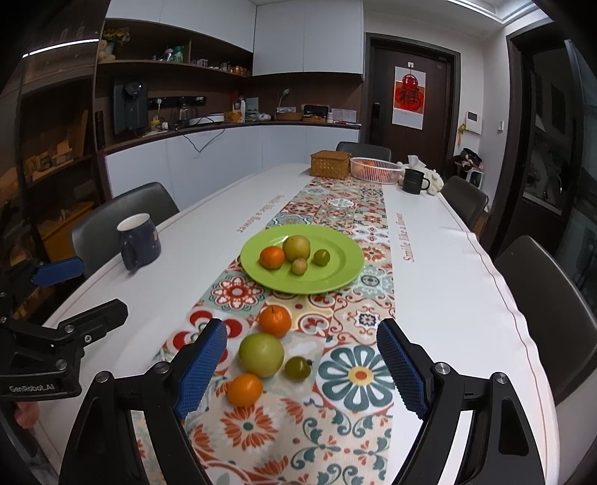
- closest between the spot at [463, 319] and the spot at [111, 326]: The spot at [111, 326].
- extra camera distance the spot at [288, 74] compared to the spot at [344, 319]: 129.6 cm.
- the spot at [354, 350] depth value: 26.2 cm.
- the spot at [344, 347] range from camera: 26.7 cm.
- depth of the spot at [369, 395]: 21.1 cm.
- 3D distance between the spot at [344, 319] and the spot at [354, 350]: 5.5 cm.
